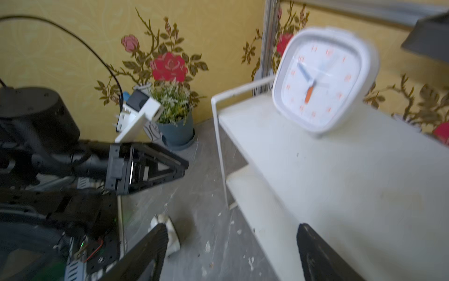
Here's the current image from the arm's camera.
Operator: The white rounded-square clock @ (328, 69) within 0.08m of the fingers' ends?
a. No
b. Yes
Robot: a. No
